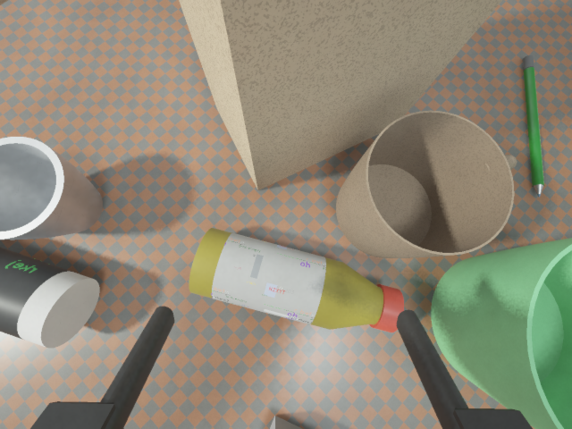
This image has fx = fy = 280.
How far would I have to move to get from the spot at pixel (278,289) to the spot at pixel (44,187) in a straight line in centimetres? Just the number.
19.4
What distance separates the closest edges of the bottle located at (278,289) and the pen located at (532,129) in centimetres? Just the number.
15.7
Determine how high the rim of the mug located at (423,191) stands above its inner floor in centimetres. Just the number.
7.7
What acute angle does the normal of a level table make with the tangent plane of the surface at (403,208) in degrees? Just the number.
90
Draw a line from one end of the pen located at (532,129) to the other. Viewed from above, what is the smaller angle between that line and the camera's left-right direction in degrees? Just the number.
84
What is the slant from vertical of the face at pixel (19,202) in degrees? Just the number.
13
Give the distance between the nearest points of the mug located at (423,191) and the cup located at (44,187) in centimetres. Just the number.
17.6
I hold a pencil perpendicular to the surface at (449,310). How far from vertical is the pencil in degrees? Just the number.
84
